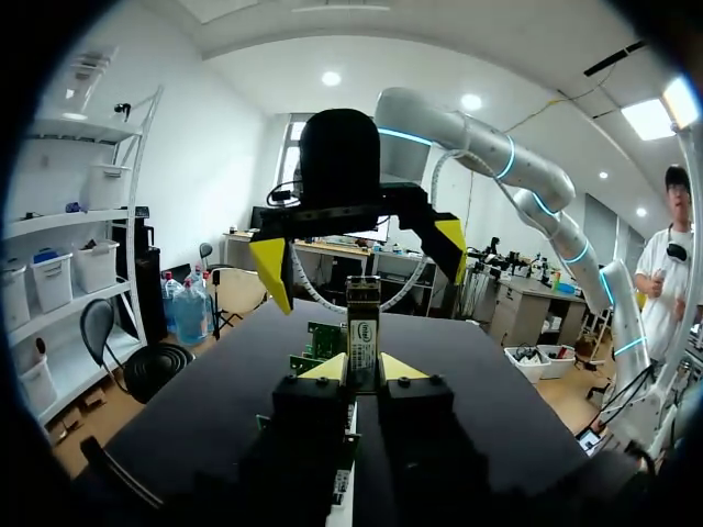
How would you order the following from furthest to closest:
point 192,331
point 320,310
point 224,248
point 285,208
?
1. point 224,248
2. point 192,331
3. point 320,310
4. point 285,208

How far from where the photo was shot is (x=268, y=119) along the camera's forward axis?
2759 mm

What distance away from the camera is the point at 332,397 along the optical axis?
67 mm

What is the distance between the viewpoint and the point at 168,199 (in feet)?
4.97

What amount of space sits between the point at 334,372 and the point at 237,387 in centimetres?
31.2

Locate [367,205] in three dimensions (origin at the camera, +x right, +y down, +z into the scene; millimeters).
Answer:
(4, -53, 189)

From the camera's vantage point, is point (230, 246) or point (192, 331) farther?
point (230, 246)

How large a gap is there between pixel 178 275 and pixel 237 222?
1.21m

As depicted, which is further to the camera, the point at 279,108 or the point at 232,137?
the point at 279,108

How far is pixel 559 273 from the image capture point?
5.344ft

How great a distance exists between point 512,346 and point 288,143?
12.343 feet

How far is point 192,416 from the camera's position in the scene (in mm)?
200

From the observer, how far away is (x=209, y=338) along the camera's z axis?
1.52m

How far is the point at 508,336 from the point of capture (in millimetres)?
1652

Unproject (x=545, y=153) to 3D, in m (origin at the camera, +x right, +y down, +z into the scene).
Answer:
(2.608, -1.645, 2.201)

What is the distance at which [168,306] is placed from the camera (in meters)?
1.30

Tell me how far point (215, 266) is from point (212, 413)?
2.38 metres

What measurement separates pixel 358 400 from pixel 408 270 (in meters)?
2.67

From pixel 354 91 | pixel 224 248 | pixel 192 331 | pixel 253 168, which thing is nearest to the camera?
pixel 192 331

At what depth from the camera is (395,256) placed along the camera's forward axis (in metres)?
2.57

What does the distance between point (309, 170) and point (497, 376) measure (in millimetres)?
522

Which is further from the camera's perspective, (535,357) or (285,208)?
(535,357)

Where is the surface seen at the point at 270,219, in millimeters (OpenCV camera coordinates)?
(-73, -40, 172)
